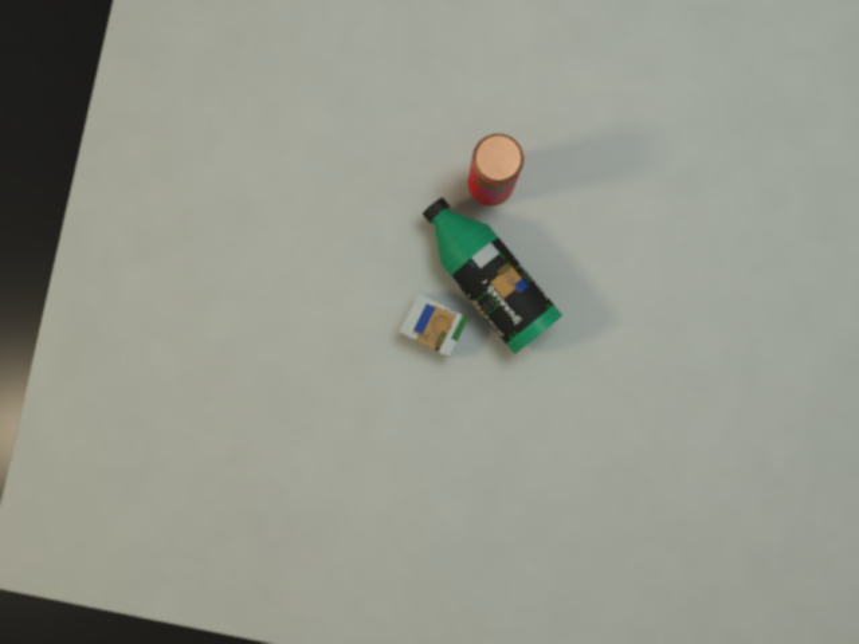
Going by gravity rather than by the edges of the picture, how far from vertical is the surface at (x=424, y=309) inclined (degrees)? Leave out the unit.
90
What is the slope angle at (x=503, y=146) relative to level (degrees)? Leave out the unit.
1
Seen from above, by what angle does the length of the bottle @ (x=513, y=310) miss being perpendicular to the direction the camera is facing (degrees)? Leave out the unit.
51
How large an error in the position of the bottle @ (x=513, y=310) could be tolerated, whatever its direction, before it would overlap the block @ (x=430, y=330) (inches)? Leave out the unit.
0.5
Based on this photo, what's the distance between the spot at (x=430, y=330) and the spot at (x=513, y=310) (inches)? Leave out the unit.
3.9
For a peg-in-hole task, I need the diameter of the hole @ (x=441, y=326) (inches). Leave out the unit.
0.9
